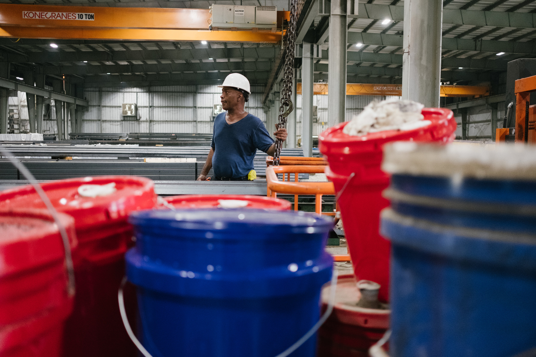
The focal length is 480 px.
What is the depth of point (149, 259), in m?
0.771
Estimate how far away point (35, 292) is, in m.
0.711
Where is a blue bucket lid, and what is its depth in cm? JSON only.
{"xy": [231, 219], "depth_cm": 75.4}
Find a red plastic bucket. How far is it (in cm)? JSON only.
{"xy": [370, 187], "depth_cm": 92.5}
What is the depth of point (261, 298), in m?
0.746
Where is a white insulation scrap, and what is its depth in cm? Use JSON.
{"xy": [386, 117], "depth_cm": 94.9}
